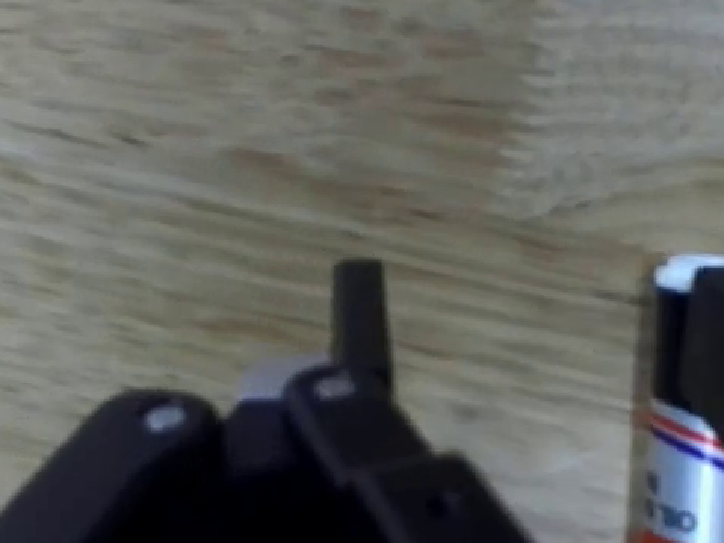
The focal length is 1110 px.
Q1. what is distance of the marker at [689, 474] to the camera
Use cm.
A1. 18.7

Q2. Is the spot at [191, 217] more distant from the camera than 30 centimetres?
A2. No

Q3. How far back from the lens is the spot at [286, 200]? Use cm.
A3. 18.5

Q4. How far does the spot at [682, 533] lie from the point of view of this shot? Use cm.
A4. 18.8

Q5. distance from camera to the spot at [514, 88]? Use cm.
A5. 18.2

Q6. Could you work out the distance between the marker at [689, 474] and the spot at [191, 217]? Use cm.
A6. 9.3

Q7. What distance separates the spot at [319, 112] from the camera? Use cm.
A7. 18.3

Q8. In this image, is the spot at [328, 91] over 10 centimetres away from the camera?
A8. Yes

